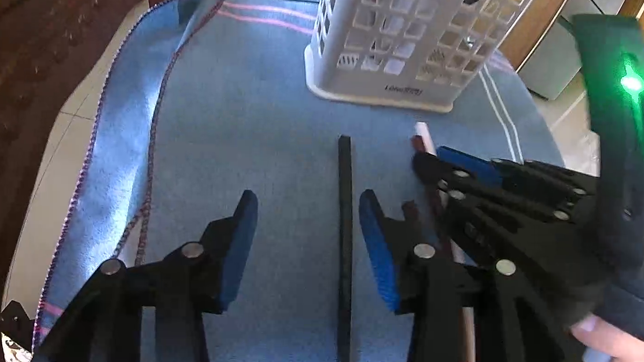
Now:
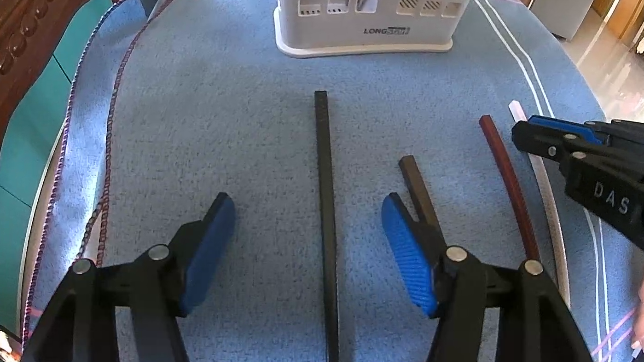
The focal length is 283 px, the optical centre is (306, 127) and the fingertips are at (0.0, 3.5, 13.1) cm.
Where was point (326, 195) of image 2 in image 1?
[345, 229]
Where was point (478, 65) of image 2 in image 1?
[471, 128]
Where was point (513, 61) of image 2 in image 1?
[500, 128]
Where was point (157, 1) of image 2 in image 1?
[194, 13]
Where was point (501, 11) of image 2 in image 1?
[497, 81]
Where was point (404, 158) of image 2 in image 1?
[408, 202]
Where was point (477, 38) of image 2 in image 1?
[474, 105]
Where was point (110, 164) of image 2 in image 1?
[152, 173]
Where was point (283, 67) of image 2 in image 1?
[311, 106]
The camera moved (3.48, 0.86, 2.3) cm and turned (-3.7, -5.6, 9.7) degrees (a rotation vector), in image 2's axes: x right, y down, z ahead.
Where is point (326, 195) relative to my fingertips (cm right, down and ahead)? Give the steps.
Same point in image 1: (345, 229)
Lens distortion: small
Corrected for the turn = (345, 229) rotated by (3.7, 5.6, -9.7) degrees = (388, 200)
Shift in x = 388 − 326 = 62 px
Pixels from centre = 388 − 306 = 82 px
Depth = (focal length × move right − pixels from centre × move ahead) ÷ shift = (283 × 3.48 − 82 × 2.3) ÷ 62 = (984.84 − 188.6) ÷ 62 = 796.24 ÷ 62 = 12.8 cm
Right of the camera = (x − centre x) × depth ÷ focal length = (326 − 306) × 12.8 ÷ 283 = 0.9 cm
Down from the camera = (y − centre y) × depth ÷ focal length = (195 − 127) × 12.8 ÷ 283 = 3.1 cm
From the fingertips = (right, down, depth) − fingertips = (0.9, 3.1, 12.8) − (0.0, 3.5, 13.1) = (0.9, -0.4, -0.3) cm
Between the fingers? yes
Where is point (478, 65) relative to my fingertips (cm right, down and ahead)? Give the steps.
Same point in image 1: (471, 128)
Lens distortion: large, but it has little effect on this depth
Corrected for the turn = (471, 128) rotated by (3.7, 5.6, -9.7) degrees = (507, 77)
Shift in x = 507 − 478 = 29 px
Pixels from centre = 507 − 306 = 201 px
Depth = (focal length × move right − pixels from centre × move ahead) ÷ shift = (283 × 3.48 − 201 × 2.3) ÷ 29 = (984.84 − 462.3) ÷ 29 = 522.54 ÷ 29 = 18.0 cm
Right of the camera ≈ 12.8 cm
Down from the camera ≈ -4.6 cm
From the fingertips = (right, down, depth) − fingertips = (12.8, -4.6, 18.0) − (0.0, 3.5, 13.1) = (12.8, -8.1, 4.9) cm
Between the fingers? no
